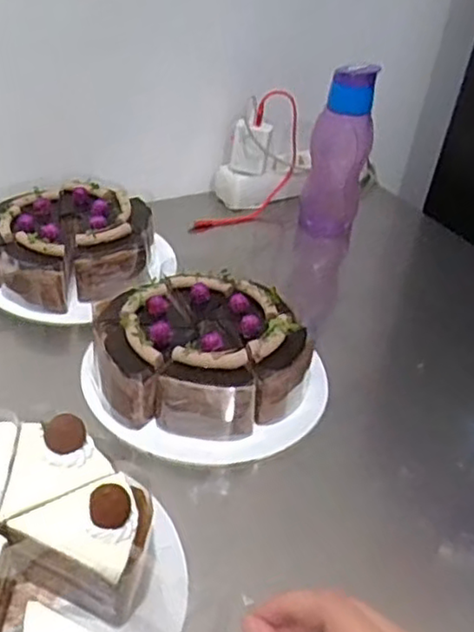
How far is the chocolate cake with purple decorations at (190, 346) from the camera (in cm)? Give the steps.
Endpoints: (94, 353), (315, 353)
Real size ≈ 18.8 cm
Size in the image = 315 - 94 = 221 px
Focal length ≈ 660 px
Distance = focal length × real size / size in the image = 660 × 18.8 / 221 = 56.1 cm
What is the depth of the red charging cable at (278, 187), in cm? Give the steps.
Endpoints: (284, 89), (208, 230)
Real size ≈ 19.3 cm
Size in the image = √((284 - 208)² + (230 - 89)²) = 160 px
Distance = focal length × real size / size in the image = 660 × 19.3 / 160 = 79.6 cm
